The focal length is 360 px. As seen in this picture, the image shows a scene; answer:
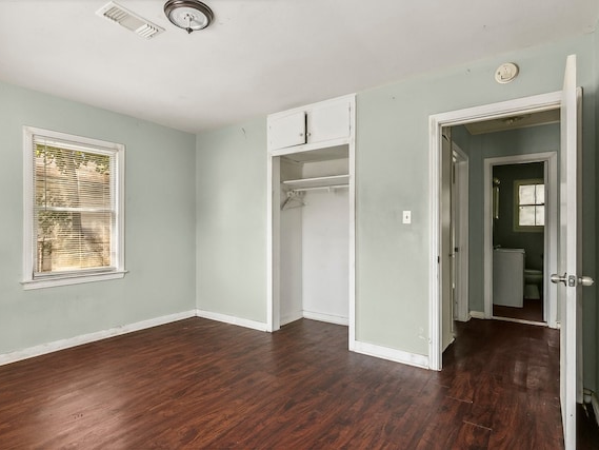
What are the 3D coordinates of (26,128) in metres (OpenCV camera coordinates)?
(-2.57, -0.91, 3.29)

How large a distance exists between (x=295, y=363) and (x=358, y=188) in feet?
5.73

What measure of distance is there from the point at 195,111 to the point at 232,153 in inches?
29.7

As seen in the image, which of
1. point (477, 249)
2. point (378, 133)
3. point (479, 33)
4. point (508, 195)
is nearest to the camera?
point (479, 33)

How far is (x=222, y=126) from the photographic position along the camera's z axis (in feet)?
15.3

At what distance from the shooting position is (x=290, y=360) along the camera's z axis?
10.9 feet

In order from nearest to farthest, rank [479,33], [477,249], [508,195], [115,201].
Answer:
[479,33], [115,201], [477,249], [508,195]

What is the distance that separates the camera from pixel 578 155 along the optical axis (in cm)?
227

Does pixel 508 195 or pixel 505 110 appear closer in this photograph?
pixel 505 110

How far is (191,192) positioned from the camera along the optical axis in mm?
4881

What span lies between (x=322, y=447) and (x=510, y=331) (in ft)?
10.7

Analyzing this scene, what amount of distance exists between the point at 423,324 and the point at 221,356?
1.88 meters

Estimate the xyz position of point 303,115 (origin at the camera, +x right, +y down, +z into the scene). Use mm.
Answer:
(41, -1174, 3851)

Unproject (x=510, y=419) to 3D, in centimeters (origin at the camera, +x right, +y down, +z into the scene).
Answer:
(134, 124, 234)

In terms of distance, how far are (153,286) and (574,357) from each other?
4.09m

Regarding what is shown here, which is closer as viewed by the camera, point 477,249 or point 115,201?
point 115,201

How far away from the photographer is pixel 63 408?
2391 mm

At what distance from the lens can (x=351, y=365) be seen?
322 centimetres

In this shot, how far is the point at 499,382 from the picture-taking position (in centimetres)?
289

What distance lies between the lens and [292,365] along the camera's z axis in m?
3.21

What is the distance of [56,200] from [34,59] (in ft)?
4.48

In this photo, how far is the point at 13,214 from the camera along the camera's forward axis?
3.20m

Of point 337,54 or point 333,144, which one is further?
point 333,144
